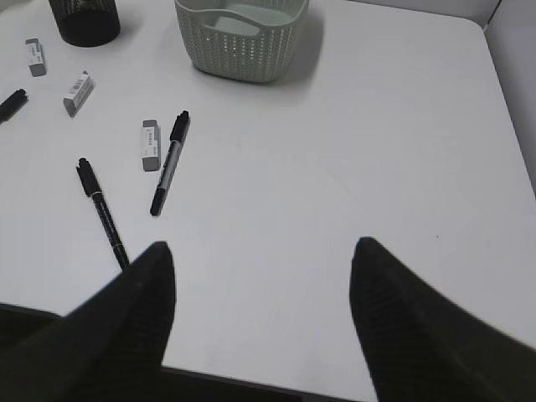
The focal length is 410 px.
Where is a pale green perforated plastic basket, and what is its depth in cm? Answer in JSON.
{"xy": [239, 39], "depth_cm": 45.7}
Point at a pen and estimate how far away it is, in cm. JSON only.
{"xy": [182, 121], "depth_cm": 45.6}
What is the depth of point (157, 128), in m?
0.447
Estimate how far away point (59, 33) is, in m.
0.547
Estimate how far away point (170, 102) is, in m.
0.484
